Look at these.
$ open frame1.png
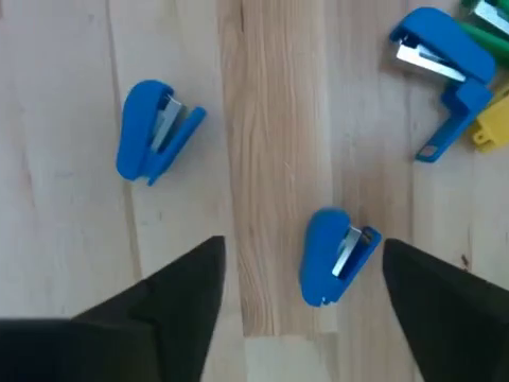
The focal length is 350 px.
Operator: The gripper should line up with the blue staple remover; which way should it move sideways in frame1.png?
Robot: Right
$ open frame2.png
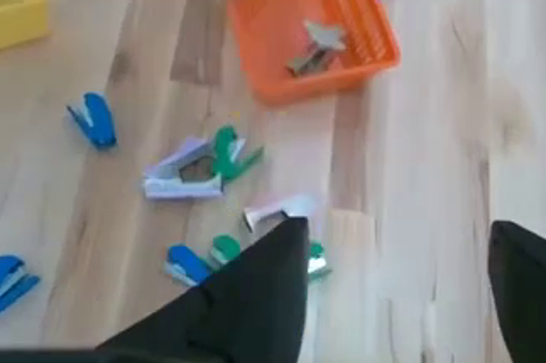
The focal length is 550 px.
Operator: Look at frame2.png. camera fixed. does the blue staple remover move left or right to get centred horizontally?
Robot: Right
